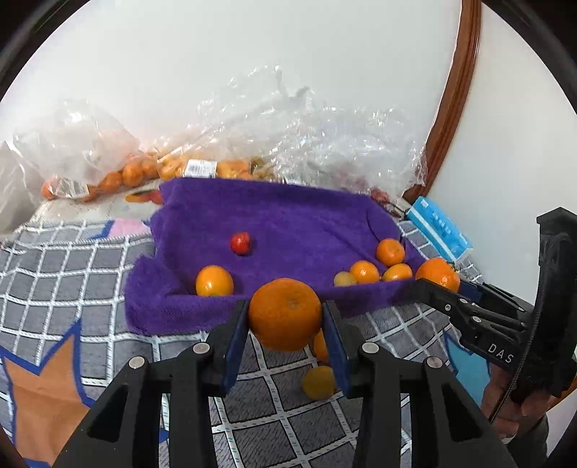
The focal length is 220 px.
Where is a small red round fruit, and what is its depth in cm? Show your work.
Position in the image: (241, 243)
Edge pixels: (239, 232), (240, 255)
Span in pixels = sqrt((240 - 239)^2 + (255 - 232)^2) = 23 px
Physical span: about 2.4 cm
Depth = focal length * physical span / span in pixels = 220 * 2.4 / 23 = 23.0 cm
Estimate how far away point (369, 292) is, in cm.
20.6
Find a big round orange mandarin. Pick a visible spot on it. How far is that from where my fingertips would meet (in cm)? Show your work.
Where the fingertips would meet: at (284, 307), depth: about 13.1 cm
Big round orange mandarin: at (285, 313), depth: about 10.2 cm
Forward = object depth - fingertip depth = 10.2 - 13.1 = -2.9 cm
Right of the fingertips: about 0.0 cm
Down from the fingertips: about -0.5 cm
Total distance = sqrt(forward^2 + right^2 + down^2) = sqrt((-2.9)^2 + 0.0^2 + (-0.5)^2) = 2.9 cm
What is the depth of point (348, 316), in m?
0.213
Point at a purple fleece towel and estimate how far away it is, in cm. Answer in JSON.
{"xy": [289, 223], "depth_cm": 31.2}
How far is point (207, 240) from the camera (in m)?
0.237
